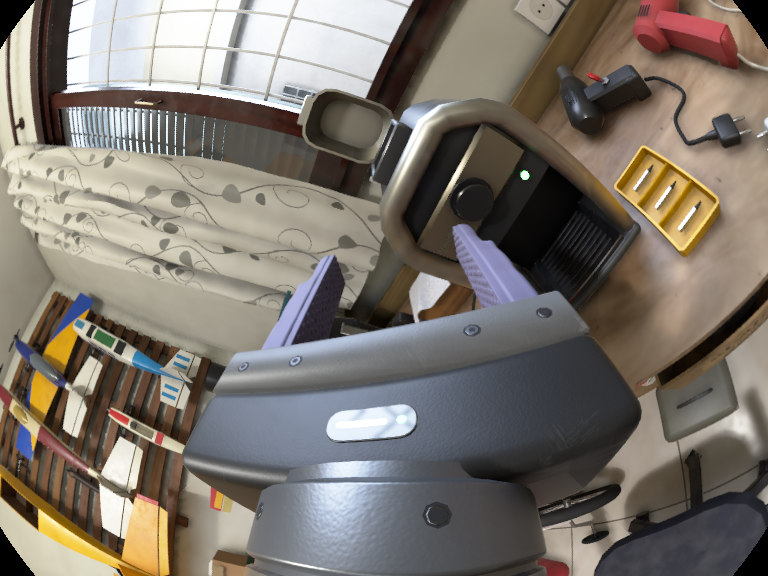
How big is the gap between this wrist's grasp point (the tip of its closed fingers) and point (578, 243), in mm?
256

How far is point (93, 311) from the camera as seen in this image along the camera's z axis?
920 millimetres

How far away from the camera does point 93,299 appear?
97.5 cm

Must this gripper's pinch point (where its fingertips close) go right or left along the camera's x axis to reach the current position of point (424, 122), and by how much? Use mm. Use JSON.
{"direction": "right", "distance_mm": 19}

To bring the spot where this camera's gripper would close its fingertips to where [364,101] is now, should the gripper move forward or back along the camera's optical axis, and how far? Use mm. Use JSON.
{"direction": "forward", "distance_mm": 68}

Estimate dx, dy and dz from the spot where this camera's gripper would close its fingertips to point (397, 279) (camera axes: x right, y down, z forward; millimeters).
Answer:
(30, -3, 599)

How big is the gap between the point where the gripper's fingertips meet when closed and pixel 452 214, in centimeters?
6.5

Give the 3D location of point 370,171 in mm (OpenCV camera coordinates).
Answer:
(-30, -257, 564)

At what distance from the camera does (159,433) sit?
2.420 feet

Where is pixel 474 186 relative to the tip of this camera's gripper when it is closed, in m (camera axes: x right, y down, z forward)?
(0.058, -0.053, 0.000)

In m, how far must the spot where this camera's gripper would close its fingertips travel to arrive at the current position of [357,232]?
0.445

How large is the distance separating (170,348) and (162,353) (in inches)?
2.48

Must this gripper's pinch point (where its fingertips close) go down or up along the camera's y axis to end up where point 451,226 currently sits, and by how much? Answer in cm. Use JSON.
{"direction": "up", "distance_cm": 2.9}

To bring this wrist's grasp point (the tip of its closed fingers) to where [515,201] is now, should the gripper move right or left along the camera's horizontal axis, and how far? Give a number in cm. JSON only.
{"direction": "right", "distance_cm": 10.5}

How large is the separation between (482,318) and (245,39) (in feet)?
7.911

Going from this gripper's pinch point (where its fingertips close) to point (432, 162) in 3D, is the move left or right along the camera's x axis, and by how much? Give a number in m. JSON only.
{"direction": "right", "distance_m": 0.028}

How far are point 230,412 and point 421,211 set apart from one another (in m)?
0.195

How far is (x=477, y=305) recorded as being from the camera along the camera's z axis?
50.1 cm

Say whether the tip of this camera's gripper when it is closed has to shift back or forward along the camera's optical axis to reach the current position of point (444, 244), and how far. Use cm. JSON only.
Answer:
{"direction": "forward", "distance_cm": 4.4}

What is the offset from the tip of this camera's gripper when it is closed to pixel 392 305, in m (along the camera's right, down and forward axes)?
(0.019, 0.078, 0.692)
